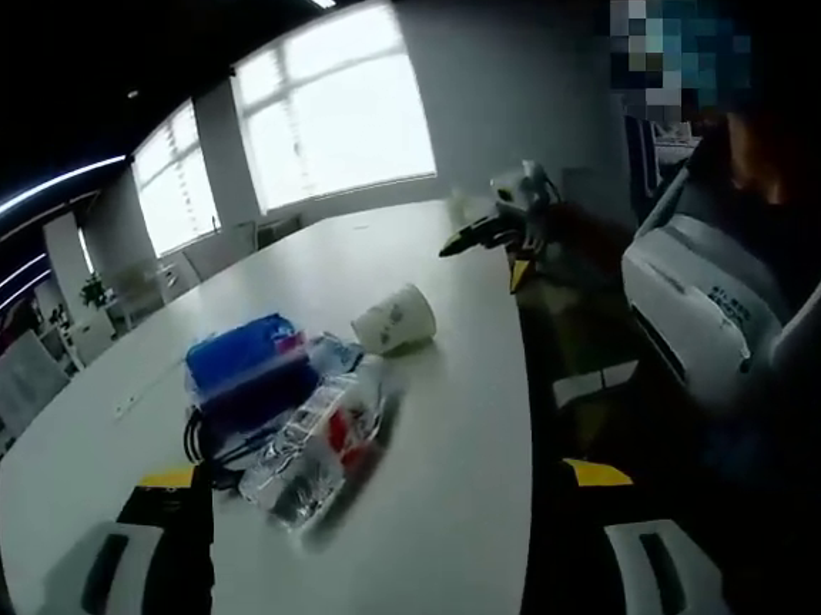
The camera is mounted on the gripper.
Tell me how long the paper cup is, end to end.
0.09 meters.
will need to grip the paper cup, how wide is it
0.06 meters.
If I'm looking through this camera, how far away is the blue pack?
0.29 meters.
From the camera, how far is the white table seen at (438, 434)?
0.24 meters.
